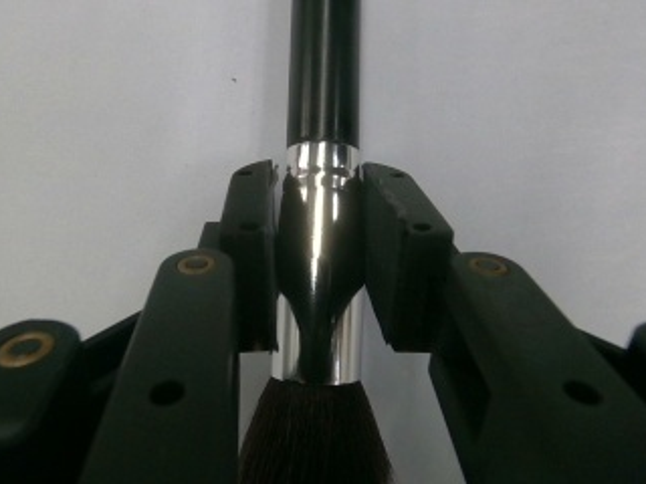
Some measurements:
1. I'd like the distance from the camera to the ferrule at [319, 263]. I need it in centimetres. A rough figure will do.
9
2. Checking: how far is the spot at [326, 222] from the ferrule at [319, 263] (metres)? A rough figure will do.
0.01
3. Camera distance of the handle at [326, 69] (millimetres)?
93
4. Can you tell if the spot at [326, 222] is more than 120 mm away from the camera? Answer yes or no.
no
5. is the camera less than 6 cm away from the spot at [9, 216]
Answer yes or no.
no
